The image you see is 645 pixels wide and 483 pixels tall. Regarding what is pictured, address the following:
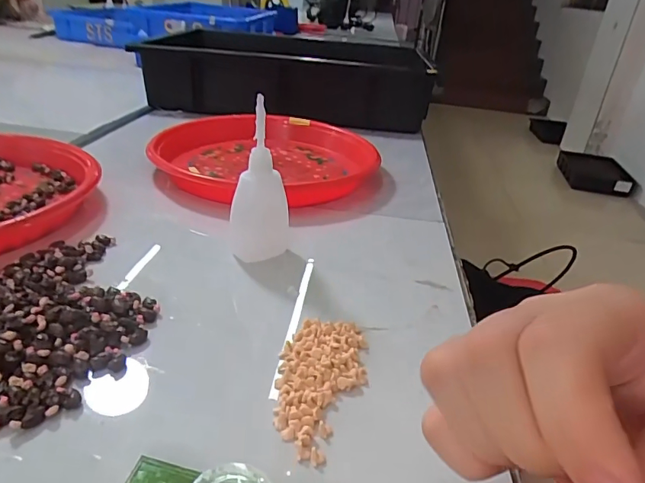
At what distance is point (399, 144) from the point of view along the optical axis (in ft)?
2.163

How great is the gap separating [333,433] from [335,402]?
0.020 m

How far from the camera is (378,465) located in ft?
0.687

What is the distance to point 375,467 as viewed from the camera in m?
0.209

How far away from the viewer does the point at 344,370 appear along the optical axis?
0.254 meters

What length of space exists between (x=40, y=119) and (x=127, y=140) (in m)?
0.678

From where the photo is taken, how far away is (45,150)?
1.504 feet

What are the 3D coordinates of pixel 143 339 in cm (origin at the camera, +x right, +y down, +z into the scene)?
(-9.9, 5.4, 26.5)

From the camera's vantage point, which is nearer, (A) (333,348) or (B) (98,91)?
(A) (333,348)

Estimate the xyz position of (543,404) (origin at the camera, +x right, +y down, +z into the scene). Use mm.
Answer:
(53, 39, 115)

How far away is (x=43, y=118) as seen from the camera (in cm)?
112.8

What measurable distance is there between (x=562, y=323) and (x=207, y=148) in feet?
1.575

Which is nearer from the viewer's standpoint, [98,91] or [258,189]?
[258,189]

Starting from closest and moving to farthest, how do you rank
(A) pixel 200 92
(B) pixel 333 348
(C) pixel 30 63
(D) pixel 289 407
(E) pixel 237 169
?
1. (D) pixel 289 407
2. (B) pixel 333 348
3. (E) pixel 237 169
4. (A) pixel 200 92
5. (C) pixel 30 63

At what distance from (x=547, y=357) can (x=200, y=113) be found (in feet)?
2.195

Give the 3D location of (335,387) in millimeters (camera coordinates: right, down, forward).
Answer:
(7, 75, 245)

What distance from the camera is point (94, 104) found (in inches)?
42.19

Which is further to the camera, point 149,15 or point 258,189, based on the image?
point 149,15

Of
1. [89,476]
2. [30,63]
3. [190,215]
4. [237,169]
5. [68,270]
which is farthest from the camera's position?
[30,63]

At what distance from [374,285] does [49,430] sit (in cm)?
21.0

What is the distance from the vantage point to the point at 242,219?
347mm

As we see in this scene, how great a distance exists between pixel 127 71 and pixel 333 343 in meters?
0.901

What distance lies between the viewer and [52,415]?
0.706 feet
